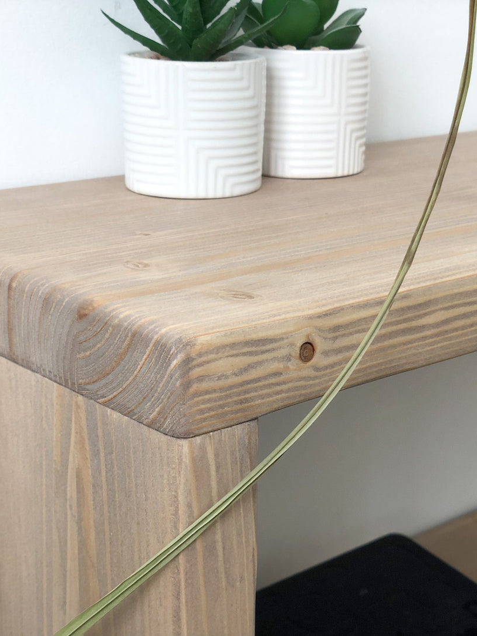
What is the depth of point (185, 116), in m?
0.53
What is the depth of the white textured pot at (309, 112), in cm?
59.8
